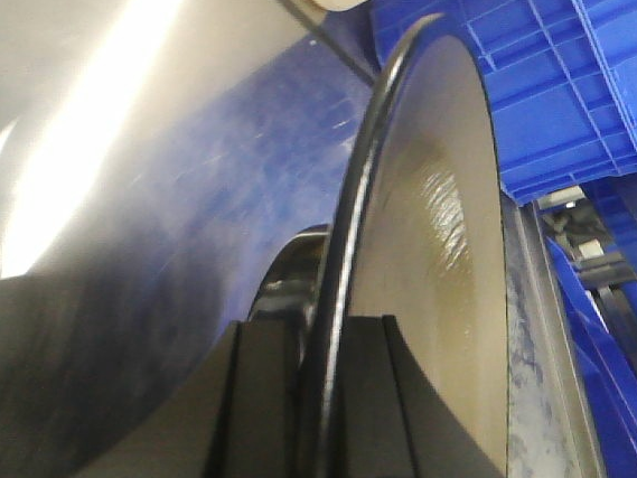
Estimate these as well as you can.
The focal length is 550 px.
**Let me know the depth of point (194, 361). Roughly is fine. Write numbers in words.**
nine inches

**Which is further into the scene, point (91, 113) or point (324, 97)?**
point (324, 97)

**What's the camera depth reading for point (446, 215)? Roughly is fine. Write numbers in words.**
eight inches

**Which sits closer to the camera, point (440, 264) or point (574, 170), in this frame?**
point (440, 264)

**Point (91, 113) from point (574, 170), distance? Roughly is fine. Write numbers in words.**
twenty-four inches

**What is the depth value of point (6, 20)? Roughly is fine. Write numbers in words.**
nine inches

**Give me the direct distance from point (446, 215) to point (324, 97). Roughly is fine. Write numbers in words.**
nine inches

